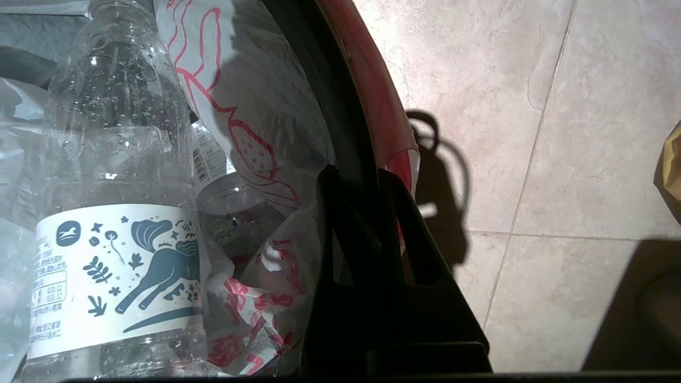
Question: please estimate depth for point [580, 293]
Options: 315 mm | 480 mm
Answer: 480 mm

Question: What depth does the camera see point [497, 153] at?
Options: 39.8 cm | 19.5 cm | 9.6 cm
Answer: 39.8 cm

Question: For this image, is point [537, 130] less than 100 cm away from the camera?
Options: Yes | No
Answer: Yes

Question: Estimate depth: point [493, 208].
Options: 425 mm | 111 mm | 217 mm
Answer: 425 mm

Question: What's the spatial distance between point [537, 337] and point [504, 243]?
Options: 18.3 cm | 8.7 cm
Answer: 18.3 cm

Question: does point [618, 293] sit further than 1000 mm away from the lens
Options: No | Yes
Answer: No

